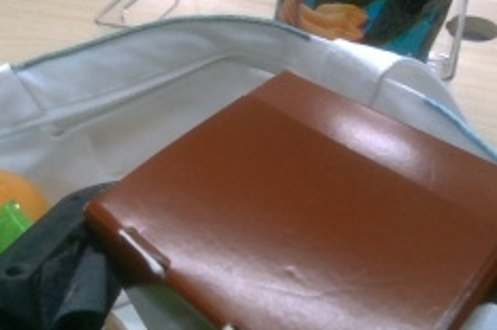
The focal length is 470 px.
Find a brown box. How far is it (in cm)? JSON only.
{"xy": [331, 231], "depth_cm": 7.1}
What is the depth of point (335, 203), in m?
0.075
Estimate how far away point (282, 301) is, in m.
0.063
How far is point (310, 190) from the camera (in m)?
0.077
